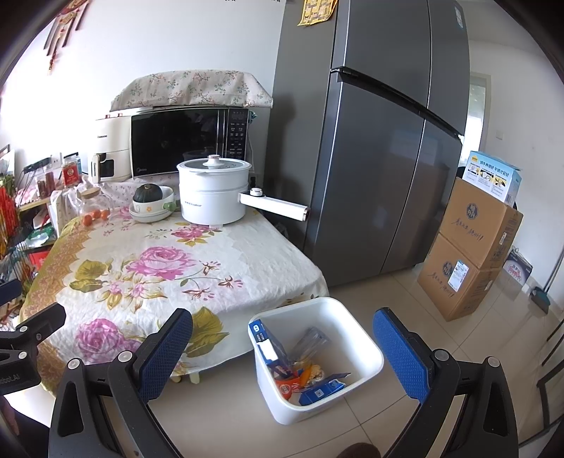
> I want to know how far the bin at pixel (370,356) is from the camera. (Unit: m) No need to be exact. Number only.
0.38
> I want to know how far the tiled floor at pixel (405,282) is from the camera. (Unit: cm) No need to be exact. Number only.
99
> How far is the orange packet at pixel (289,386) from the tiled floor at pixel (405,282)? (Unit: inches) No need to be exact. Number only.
34
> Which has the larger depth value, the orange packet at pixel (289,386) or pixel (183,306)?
orange packet at pixel (289,386)
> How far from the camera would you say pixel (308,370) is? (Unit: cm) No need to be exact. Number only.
48
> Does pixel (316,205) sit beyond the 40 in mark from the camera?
No.
